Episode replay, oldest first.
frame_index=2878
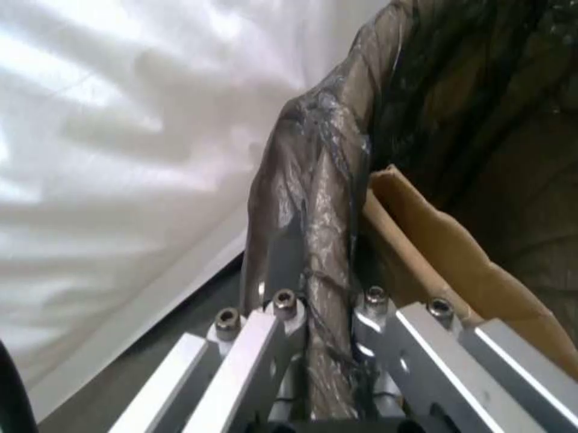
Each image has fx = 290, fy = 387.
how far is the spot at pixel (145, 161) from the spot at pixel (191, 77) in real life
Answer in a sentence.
The distance is about 68 millimeters.
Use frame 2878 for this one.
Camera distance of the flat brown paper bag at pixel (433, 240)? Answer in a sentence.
Its depth is about 146 millimeters.
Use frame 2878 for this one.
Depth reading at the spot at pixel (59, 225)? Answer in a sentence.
It's 238 millimeters away.
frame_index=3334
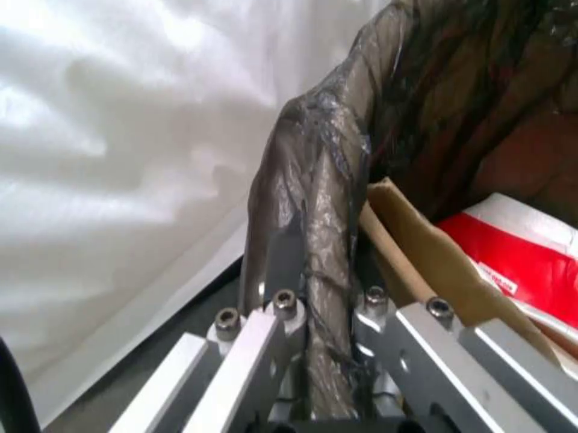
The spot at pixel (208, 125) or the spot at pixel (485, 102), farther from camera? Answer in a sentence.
The more distant is the spot at pixel (208, 125).
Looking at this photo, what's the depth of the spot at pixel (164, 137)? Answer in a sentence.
It's roughly 228 millimeters from the lens.
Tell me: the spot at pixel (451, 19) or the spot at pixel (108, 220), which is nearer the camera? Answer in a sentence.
The spot at pixel (451, 19) is nearer the lens.
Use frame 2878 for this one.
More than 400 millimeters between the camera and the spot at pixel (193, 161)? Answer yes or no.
no
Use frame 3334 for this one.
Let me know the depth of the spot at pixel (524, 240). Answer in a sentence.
I'd estimate 218 millimeters.
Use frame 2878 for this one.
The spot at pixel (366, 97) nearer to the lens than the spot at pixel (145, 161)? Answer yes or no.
yes
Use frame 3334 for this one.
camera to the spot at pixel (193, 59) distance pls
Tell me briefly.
Somewhere near 222 millimeters.
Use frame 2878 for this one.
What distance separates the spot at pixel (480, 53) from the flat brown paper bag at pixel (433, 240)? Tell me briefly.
Straight line: 84 millimeters.
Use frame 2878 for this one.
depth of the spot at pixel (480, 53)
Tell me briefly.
Roughly 160 millimeters.
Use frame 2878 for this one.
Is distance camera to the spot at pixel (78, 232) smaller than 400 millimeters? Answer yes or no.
yes
